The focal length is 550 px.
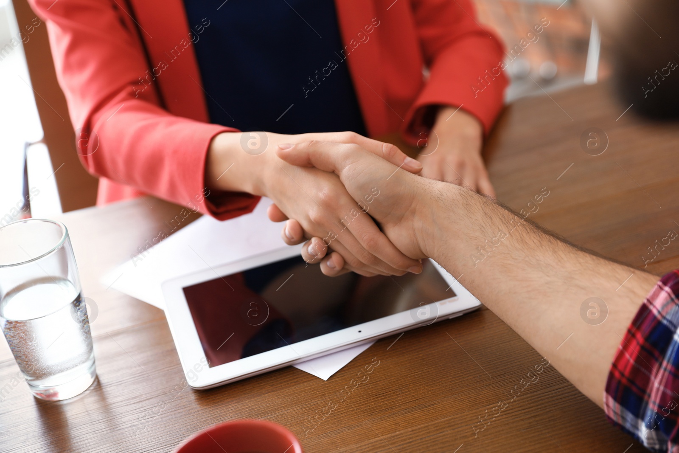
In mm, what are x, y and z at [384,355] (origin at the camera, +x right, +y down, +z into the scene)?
(50, 143, 611)

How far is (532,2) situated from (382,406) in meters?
3.11

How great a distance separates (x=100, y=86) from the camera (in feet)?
3.11

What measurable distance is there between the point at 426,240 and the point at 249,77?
0.58 meters

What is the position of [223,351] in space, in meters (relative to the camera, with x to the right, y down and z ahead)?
(-0.13, 0.14, 0.62)

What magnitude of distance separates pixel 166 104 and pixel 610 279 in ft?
2.91

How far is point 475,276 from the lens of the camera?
0.61m

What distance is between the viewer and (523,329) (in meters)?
0.56

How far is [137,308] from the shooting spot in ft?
2.32

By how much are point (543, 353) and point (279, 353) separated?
0.28m

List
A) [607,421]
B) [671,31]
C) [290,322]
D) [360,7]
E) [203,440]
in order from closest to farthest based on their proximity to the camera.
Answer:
[203,440] → [607,421] → [290,322] → [360,7] → [671,31]

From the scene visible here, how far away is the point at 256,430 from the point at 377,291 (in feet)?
1.04

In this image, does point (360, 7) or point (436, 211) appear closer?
point (436, 211)

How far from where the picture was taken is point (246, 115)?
44.1 inches

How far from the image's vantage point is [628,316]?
49cm

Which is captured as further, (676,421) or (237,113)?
(237,113)

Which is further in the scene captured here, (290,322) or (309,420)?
(290,322)

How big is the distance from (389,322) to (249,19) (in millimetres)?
678

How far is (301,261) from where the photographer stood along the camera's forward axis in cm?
77

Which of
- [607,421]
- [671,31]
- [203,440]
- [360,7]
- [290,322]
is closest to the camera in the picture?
[203,440]

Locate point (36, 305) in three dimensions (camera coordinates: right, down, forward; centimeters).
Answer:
(-31, 8, 57)

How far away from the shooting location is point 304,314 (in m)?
0.67

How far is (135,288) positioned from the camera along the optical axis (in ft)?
2.41
